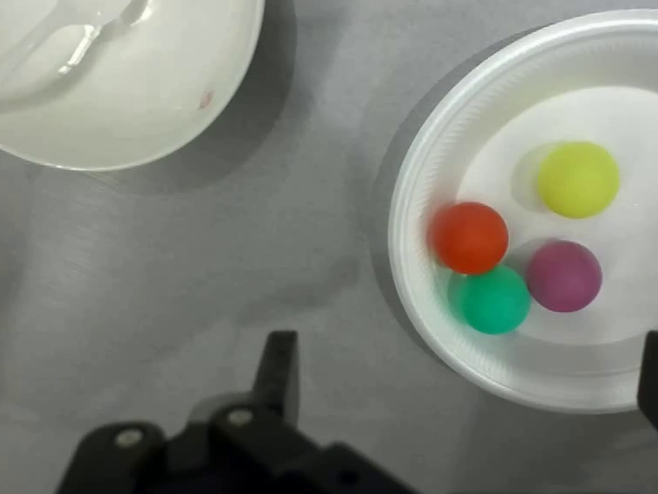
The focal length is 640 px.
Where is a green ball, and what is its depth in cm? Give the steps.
Pixel: (490, 296)
Opposite edges: (455, 311), (528, 292)
Span in the image = sqrt((528 - 455)**2 + (311 - 292)**2) = 75 px
Real span ~ 4.2 cm
Depth = focal length * real span / span in the image = 640 * 4.2 / 75 = 35.8 cm
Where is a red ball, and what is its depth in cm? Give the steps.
Pixel: (466, 227)
Opposite edges: (429, 238), (508, 238)
Span in the image = 508 - 429 = 79 px
Real span ~ 4.2 cm
Depth = focal length * real span / span in the image = 640 * 4.2 / 79 = 34.0 cm
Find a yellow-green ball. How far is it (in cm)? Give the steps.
Pixel: (578, 172)
Opposite edges: (550, 208), (606, 151)
Span in the image = sqrt((606 - 550)**2 + (208 - 151)**2) = 80 px
Real span ~ 3.9 cm
Depth = focal length * real span / span in the image = 640 * 3.9 / 80 = 31.2 cm
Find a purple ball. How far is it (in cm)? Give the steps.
Pixel: (562, 270)
Opposite edges: (526, 276), (602, 276)
Span in the image = 602 - 526 = 76 px
Real span ~ 3.9 cm
Depth = focal length * real span / span in the image = 640 * 3.9 / 76 = 32.8 cm
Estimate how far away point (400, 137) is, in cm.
35.2
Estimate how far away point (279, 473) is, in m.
0.094
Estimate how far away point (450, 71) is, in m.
0.335
